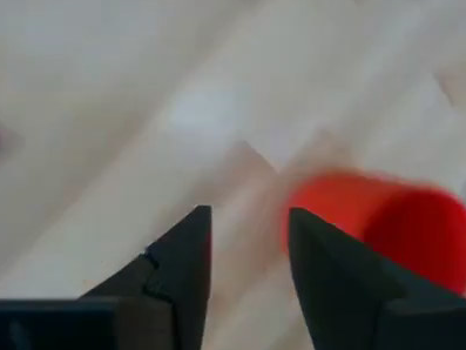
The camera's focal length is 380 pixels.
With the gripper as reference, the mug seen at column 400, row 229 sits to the right.
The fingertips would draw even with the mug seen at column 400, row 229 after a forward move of 13 cm.
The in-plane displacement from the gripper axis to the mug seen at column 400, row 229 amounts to 11 cm right and 8 cm down.
